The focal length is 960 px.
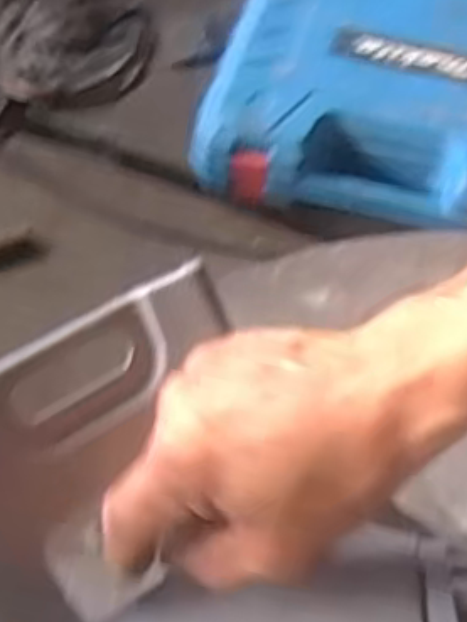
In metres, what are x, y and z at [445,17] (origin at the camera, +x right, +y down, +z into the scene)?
(0.166, -0.231, 0.761)

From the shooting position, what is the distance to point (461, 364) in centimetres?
30.9

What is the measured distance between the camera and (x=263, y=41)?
75.5 cm

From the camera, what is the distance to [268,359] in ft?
1.10

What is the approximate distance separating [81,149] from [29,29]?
0.12m

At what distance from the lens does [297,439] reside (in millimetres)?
312

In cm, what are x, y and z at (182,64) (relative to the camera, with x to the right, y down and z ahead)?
(-4.5, -21.9, 84.2)

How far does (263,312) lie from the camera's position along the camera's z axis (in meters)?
0.57

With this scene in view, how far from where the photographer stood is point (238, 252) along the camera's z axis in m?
0.75

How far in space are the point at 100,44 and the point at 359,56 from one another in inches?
9.12

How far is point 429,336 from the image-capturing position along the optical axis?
0.32 metres

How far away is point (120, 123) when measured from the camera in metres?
0.81

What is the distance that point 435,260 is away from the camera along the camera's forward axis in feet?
1.76

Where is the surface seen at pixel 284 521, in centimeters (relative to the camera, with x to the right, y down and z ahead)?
(1.6, 6.9, 31.5)

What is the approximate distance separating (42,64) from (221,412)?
1.861 feet
